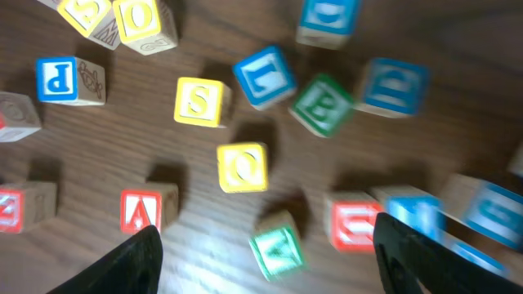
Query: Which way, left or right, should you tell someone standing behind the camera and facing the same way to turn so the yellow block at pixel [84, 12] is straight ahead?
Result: left
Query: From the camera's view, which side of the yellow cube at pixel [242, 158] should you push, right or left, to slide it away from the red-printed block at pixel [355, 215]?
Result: right
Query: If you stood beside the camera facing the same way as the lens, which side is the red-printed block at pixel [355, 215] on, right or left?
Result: right
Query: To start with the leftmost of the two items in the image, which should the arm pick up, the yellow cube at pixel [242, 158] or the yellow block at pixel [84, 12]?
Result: the yellow block
